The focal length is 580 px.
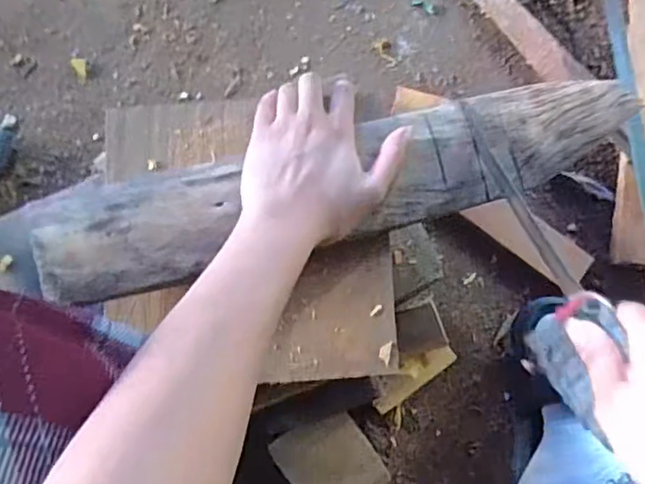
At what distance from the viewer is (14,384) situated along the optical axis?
0.772ft

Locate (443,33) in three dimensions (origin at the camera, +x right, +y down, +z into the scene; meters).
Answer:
(0.154, -0.264, 0.737)

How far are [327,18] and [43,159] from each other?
390 millimetres

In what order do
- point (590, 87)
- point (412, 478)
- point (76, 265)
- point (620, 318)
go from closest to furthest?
point (620, 318)
point (76, 265)
point (590, 87)
point (412, 478)

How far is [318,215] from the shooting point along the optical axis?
0.366m

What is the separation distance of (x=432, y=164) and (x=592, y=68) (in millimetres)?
430

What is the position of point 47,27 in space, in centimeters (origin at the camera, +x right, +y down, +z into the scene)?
(-35.4, -27.6, 75.6)

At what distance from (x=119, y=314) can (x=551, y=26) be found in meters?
0.630

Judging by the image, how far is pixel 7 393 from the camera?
23.2cm

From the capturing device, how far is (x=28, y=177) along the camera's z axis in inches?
27.98

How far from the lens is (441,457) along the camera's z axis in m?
0.628

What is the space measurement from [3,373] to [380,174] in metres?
0.252

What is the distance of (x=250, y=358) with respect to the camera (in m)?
0.271

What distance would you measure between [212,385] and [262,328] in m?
0.053

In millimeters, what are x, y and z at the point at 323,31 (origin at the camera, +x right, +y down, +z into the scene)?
(2, -268, 740)

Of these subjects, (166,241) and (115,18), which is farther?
(115,18)

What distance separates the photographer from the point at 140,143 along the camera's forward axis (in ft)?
1.512

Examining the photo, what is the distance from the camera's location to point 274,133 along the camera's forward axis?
398 mm

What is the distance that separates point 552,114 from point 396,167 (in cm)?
12.5

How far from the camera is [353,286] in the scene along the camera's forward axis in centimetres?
43.3

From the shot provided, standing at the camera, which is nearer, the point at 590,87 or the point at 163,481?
the point at 163,481

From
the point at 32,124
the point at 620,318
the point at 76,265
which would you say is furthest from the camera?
the point at 32,124

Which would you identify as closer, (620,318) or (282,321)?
(620,318)
